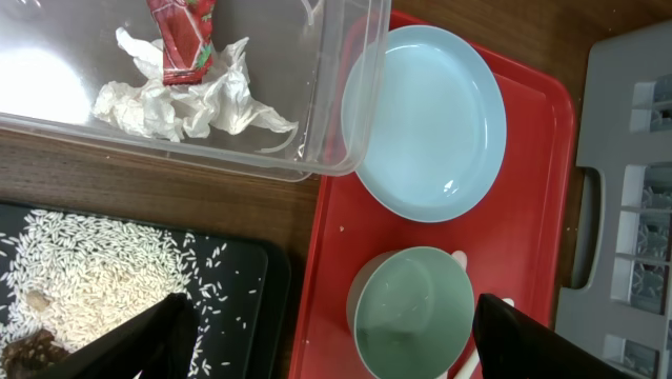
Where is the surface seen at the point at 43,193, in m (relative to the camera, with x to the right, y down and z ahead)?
(-0.201, 0.003, 0.233)

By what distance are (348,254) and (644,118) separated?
35.8cm

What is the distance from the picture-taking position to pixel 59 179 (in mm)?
236

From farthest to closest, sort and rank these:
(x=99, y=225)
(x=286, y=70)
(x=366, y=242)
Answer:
(x=366, y=242) → (x=286, y=70) → (x=99, y=225)

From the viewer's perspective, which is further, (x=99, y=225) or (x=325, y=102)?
(x=325, y=102)

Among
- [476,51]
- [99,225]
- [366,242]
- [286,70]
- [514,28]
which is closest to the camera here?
[99,225]

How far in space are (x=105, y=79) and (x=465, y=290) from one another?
0.34 m

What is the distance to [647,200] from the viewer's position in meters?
0.36

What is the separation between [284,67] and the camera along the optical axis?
29.1cm

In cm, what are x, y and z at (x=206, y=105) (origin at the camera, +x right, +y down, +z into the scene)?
(-8.3, -5.4, 22.0)

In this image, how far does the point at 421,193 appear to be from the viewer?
0.34 meters

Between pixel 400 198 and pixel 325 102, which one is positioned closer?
pixel 325 102

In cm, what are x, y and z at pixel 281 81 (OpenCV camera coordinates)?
(-4.6, -9.1, 29.0)

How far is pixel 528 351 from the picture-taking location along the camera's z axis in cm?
6.9

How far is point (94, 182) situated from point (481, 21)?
40.0cm

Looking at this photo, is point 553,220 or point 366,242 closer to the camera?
point 366,242

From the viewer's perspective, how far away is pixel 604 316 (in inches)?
14.63

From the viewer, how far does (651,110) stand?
0.37m

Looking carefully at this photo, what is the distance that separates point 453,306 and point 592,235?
0.738 ft

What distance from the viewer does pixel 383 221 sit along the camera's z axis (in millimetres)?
326

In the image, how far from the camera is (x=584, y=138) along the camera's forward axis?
1.378ft

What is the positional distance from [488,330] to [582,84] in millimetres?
472

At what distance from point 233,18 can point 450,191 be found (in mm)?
256
